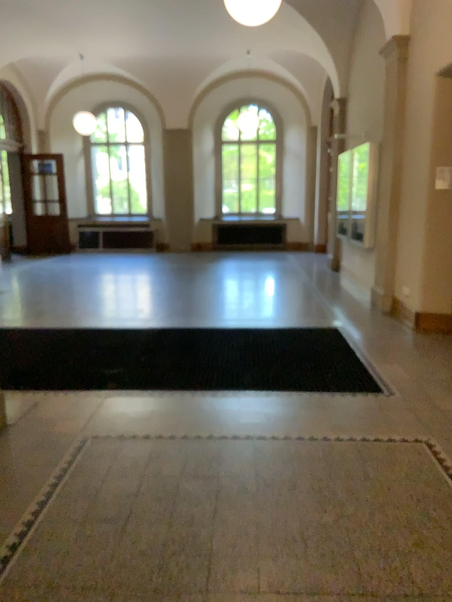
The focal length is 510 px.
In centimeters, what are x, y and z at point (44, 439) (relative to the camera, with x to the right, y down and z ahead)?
(-111, 89, 314)

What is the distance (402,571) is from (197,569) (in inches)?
32.0

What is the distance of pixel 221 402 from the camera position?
368cm

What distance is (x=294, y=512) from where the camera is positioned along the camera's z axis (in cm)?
240

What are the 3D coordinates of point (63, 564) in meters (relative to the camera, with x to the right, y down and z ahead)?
(-0.66, 1.10, 2.08)

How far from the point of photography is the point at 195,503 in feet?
8.14

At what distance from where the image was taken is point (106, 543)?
2.20 metres

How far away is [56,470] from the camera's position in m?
2.79

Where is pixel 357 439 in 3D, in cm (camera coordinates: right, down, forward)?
(81, 88, 310)

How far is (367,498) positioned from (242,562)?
0.76 m

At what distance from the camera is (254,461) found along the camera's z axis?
2867mm

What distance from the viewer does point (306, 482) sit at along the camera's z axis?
2654 mm

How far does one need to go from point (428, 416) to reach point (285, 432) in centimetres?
101

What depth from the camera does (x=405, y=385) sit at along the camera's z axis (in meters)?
3.96

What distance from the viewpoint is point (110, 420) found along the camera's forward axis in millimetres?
3398
